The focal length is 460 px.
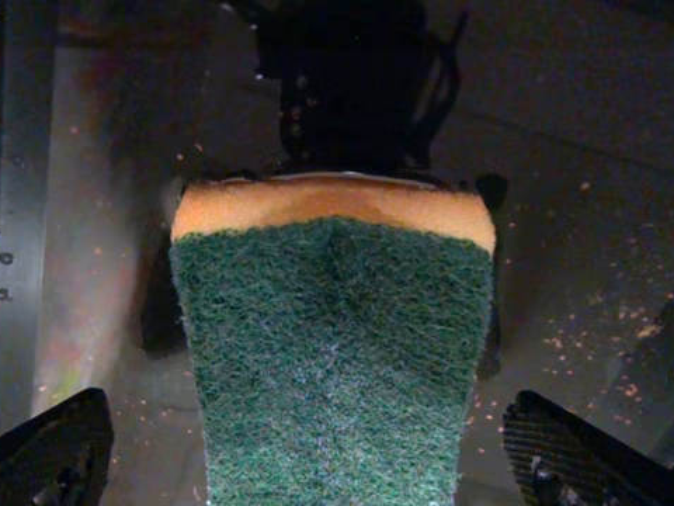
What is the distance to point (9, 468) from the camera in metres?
0.061

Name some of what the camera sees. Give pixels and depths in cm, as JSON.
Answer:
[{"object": "green-topped sponge", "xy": [333, 350], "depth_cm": 7.8}]

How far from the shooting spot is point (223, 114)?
87mm

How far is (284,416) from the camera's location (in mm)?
82

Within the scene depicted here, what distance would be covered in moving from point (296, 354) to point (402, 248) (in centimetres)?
2.5

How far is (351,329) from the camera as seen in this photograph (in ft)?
0.251

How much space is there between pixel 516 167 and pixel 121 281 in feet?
0.287

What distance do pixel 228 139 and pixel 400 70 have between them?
3.5 centimetres

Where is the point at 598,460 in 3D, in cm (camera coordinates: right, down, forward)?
(3.8, 3.1, 6.9)

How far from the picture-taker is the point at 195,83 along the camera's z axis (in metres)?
0.084

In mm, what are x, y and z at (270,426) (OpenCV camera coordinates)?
(-12, 31, 82)

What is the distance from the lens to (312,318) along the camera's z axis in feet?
0.245

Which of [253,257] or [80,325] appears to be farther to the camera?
[80,325]

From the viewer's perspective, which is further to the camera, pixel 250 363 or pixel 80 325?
pixel 80 325

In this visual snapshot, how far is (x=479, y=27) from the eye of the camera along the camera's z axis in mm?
82

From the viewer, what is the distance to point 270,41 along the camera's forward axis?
8.2 cm

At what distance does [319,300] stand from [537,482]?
0.055m
